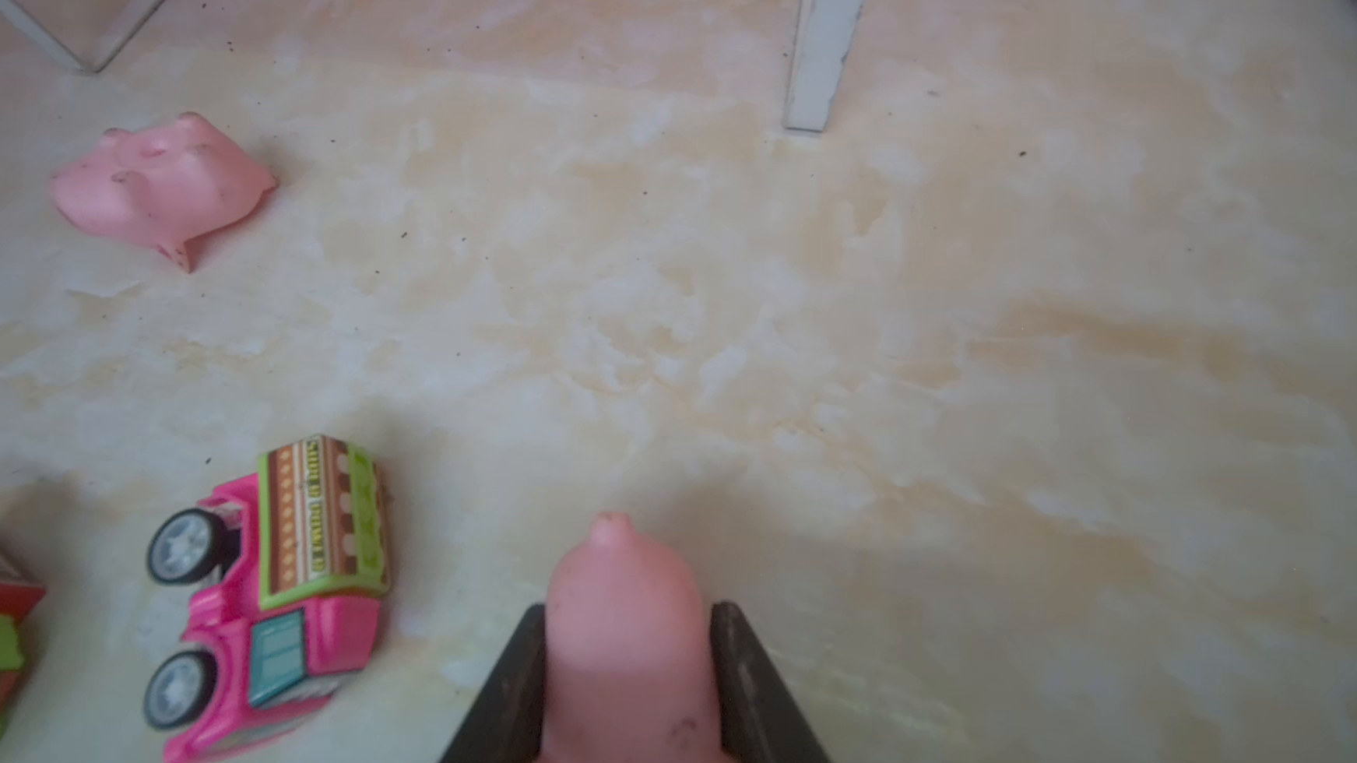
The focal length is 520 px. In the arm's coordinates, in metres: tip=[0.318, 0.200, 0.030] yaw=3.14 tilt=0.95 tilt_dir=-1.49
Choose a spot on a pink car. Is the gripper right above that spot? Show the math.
Pink car: at (272, 658)
Spot straight below the gripper: (623, 629)
Offset right in the picture ≈ -0.062 m
Offset up in the picture ≈ -0.004 m
Picture right, in the arm's axes = (cos(yaw), sin(yaw)) = (cos(3.14), sin(3.14)) = (-1.000, 0.002)
Picture up, in the arm's axes = (-sin(yaw), cos(yaw)) = (-0.002, -1.000)
Move = offset right × picture right + offset up × picture up = -0.062 × (-1.000, 0.002) + (-0.004) × (-0.002, -1.000) = (0.062, 0.004) m
New position = tip + move = (0.318, 0.200) + (0.062, 0.004) = (0.380, 0.204) m
Distance to move = √(0.062² + 0.004²) = 0.062 m
Lined up (within 0.02 m)? 0.062 ≥ 0.02, so no
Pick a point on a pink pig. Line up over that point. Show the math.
Pink pig: at (163, 184)
Spot straight below the gripper: (623, 629)
Offset right in the picture ≈ -0.130 m
Offset up in the picture ≈ 0.105 m
Picture right, in the arm's axes = (cos(yaw), sin(yaw)) = (cos(3.14), sin(3.14)) = (-1.000, 0.002)
Picture up, in the arm's axes = (-sin(yaw), cos(yaw)) = (-0.002, -1.000)
Move = offset right × picture right + offset up × picture up = -0.130 × (-1.000, 0.002) + 0.105 × (-0.002, -1.000) = (0.130, -0.105) m
New position = tip + move = (0.318, 0.200) + (0.130, -0.105) = (0.448, 0.095) m
Distance to move = √(0.130² + (-0.105)²) = 0.167 m
Lined up already (within 0.02 m)? 0.167 ≥ 0.02, so no
